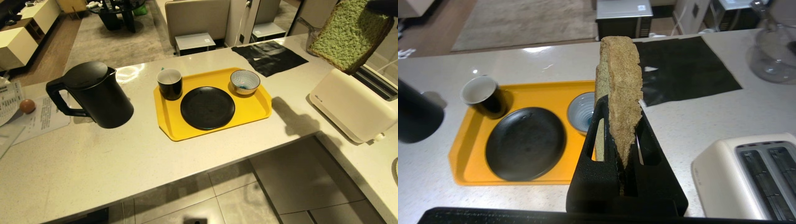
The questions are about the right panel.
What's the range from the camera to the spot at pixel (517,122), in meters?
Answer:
0.540 m.
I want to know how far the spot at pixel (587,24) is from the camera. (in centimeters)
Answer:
212.7 cm.
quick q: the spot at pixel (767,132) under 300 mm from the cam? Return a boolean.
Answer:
False
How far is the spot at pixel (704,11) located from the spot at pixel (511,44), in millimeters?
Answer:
1775 mm.
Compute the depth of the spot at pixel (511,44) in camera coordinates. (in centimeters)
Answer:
204.6 cm.
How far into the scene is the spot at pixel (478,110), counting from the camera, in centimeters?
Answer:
51.8 cm.
